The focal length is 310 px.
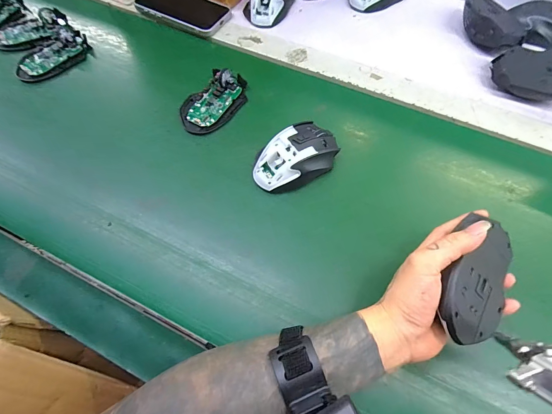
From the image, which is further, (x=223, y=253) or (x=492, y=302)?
(x=223, y=253)

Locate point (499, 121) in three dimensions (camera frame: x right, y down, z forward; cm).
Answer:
(32.1, -12.3, 43.4)

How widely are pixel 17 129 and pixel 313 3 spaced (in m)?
0.525

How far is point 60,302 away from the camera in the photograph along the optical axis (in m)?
0.339

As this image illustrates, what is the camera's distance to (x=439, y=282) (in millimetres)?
250

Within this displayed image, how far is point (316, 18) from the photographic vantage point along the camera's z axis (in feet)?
1.803

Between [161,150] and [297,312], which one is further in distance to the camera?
[161,150]

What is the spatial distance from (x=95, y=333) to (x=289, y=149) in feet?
0.940

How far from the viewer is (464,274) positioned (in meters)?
0.253

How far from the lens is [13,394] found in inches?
11.31

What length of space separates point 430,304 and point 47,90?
588 mm

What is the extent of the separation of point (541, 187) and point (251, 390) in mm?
429

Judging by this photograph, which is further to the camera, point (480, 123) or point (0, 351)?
point (480, 123)

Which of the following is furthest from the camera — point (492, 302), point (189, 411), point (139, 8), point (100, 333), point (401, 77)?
point (139, 8)

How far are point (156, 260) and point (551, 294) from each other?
443 millimetres

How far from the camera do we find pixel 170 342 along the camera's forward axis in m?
0.318

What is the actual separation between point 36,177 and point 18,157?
46 mm

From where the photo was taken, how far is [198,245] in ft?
1.222

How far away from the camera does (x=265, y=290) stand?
0.344m

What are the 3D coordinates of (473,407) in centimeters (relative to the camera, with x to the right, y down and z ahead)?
(19.1, 19.4, 29.3)

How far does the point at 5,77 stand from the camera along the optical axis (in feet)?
1.655

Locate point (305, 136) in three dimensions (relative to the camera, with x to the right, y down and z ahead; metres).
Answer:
(0.037, -0.088, 0.388)

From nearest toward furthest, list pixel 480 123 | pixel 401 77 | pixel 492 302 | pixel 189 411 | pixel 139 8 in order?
pixel 189 411 → pixel 492 302 → pixel 480 123 → pixel 401 77 → pixel 139 8
